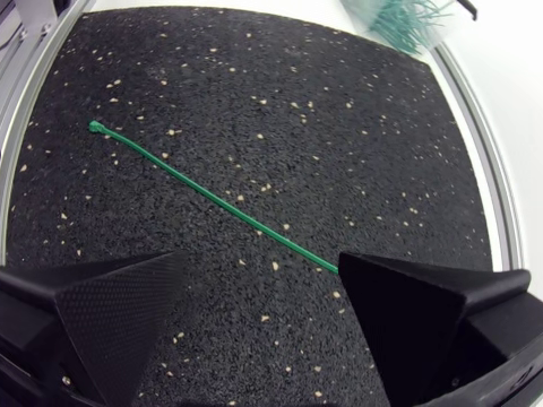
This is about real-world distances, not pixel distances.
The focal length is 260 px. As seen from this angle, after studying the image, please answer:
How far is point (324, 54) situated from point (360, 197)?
18.7 cm

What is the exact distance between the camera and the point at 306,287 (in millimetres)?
196

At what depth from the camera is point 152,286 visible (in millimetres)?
75

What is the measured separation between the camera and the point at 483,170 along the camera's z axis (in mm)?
360

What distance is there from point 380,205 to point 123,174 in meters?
0.233

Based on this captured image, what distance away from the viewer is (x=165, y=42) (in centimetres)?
22.1

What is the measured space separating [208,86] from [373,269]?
214 millimetres

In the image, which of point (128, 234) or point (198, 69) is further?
point (198, 69)

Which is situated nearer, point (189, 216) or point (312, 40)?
point (189, 216)

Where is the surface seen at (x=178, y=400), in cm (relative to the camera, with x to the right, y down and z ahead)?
(-6.8, 15.0, 14.2)

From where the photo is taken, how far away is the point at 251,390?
160 mm

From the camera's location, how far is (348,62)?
29.0cm

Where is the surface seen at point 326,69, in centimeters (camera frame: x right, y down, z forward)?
(6.7, -15.9, 27.2)

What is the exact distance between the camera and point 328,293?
199 millimetres

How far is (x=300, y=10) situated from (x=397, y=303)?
0.420 metres

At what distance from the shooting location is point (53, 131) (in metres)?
0.163

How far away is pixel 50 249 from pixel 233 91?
21.5 centimetres

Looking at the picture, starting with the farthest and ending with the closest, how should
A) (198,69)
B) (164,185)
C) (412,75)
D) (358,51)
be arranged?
(412,75) → (358,51) → (198,69) → (164,185)

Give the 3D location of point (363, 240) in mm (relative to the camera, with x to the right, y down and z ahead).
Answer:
(84, 34, 222)

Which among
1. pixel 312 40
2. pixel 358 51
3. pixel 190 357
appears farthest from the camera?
pixel 358 51

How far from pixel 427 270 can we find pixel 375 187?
19.4cm

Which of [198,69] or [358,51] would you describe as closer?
[198,69]

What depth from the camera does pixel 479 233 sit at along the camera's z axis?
286mm
